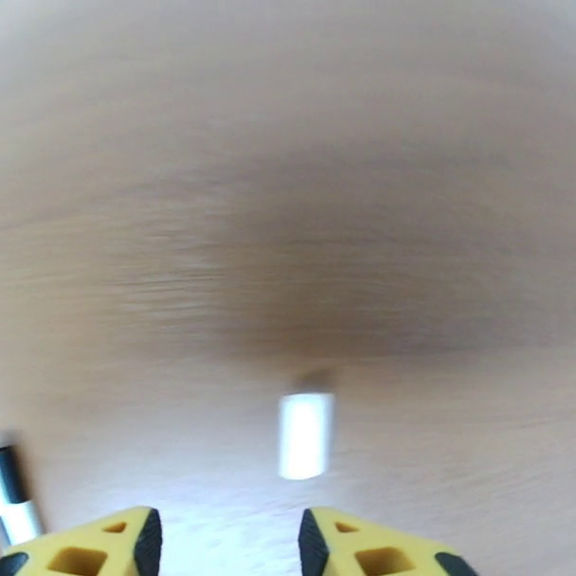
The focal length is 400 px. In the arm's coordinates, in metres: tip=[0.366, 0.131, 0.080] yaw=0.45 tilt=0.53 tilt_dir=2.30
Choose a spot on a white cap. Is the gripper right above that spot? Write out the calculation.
White cap: pixel (305, 436)
Going straight down, the gripper lands at: (275, 438)
Error right in the image ≈ 0.012 m
Error up in the image ≈ 0.005 m
Image right, in the arm's axes = (cos(yaw), sin(yaw)) = (cos(0.45), sin(0.45)) = (0.900, 0.435)
Image up, in the arm's axes = (-sin(yaw), cos(yaw)) = (-0.435, 0.900)
Move = error right · image right + error up · image up = 0.012 · (0.900, 0.435) + 0.005 · (-0.435, 0.900) = (0.009, 0.010) m
Target = tip + move = (0.366, 0.131) + (0.009, 0.010) = (0.375, 0.141) m
Length of the move = √(0.009² + 0.010²) = 0.013 m
Lined up (within 0.02 m)? 0.013 < 0.02, so yes
